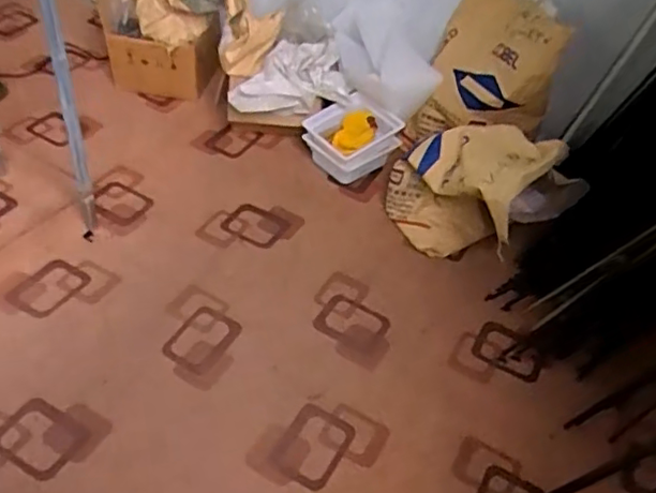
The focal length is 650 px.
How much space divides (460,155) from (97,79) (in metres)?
1.270

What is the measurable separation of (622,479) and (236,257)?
1.143 metres

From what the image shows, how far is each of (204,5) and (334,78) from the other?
491 mm

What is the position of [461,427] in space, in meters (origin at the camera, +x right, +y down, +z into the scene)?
(0.311, 0.421, 1.506)

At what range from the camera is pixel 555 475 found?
1479mm

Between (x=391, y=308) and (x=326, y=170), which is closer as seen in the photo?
(x=391, y=308)

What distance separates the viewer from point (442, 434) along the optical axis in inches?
58.64

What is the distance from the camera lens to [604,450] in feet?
4.947

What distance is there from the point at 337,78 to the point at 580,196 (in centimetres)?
85.8

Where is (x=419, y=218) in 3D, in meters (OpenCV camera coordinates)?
(0.277, -0.086, 1.956)

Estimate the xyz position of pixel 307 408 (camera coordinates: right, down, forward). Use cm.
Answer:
(-4.9, 38.2, 152.3)

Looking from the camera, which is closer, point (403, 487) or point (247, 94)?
point (403, 487)

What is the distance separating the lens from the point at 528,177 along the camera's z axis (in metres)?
1.627

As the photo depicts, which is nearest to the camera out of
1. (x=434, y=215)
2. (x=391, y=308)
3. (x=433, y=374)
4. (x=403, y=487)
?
(x=403, y=487)

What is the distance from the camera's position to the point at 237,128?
2160 mm

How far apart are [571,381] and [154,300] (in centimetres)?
110.6

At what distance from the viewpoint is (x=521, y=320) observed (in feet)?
5.820

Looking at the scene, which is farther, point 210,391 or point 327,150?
point 327,150

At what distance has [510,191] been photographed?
1612 mm

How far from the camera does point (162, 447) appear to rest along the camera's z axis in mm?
1442

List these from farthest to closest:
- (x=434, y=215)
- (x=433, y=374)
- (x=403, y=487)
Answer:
(x=434, y=215) → (x=433, y=374) → (x=403, y=487)

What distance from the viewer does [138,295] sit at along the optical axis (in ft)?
5.826

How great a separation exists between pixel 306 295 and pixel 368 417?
42.2 centimetres
